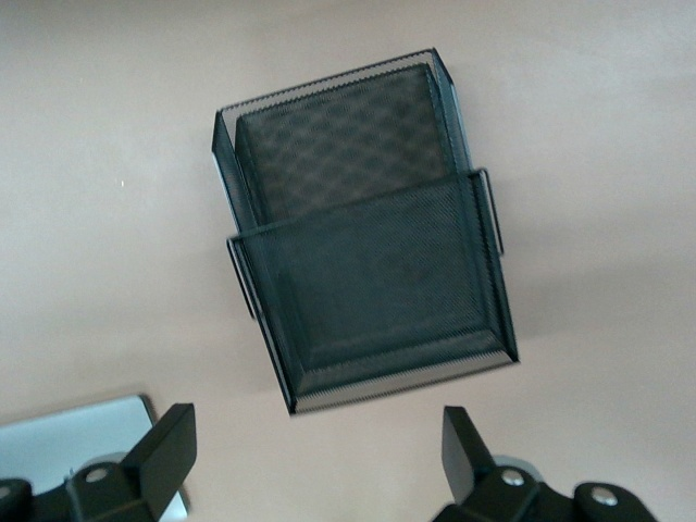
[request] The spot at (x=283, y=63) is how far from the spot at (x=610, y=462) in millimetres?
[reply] They're about 719 mm apart.
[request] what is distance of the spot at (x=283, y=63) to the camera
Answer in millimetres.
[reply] Around 516 mm.
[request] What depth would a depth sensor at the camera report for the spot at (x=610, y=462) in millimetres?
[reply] The spot at (x=610, y=462) sits about 612 mm away.
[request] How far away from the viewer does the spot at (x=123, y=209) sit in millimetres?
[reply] Approximately 559 mm.
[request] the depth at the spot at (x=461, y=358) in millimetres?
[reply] Approximately 454 mm.
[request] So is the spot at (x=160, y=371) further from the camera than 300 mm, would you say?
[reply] yes
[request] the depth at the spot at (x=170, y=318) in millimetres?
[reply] 588 mm from the camera.
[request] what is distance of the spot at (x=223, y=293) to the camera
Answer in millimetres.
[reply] About 577 mm from the camera.
